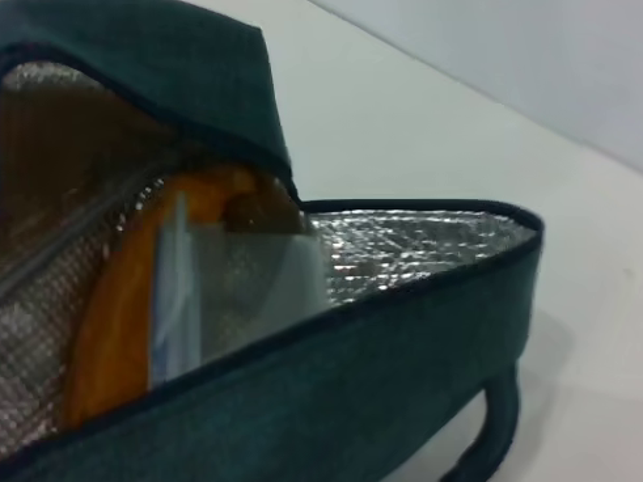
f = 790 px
What's the depth of the spot at pixel column 335, row 190 in this frame, in meters? Return JSON.
=> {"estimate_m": 0.503}
Between the spot at pixel column 330, row 185 and the banana at column 110, row 332, which is nearer the lens? Return JSON.
=> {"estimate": "banana at column 110, row 332"}
From the camera, how far is the spot at pixel column 642, row 123, in meters? Return JSON.
=> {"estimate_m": 0.446}
Who's farther from the camera here, the spot at pixel column 631, row 443 or the spot at pixel column 138, row 66? Return JSON.
=> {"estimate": "spot at pixel column 631, row 443"}
Looking at this photo, is the spot at pixel column 304, row 114 farther from the camera than the spot at pixel column 490, row 278? Return JSON.
=> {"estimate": true}
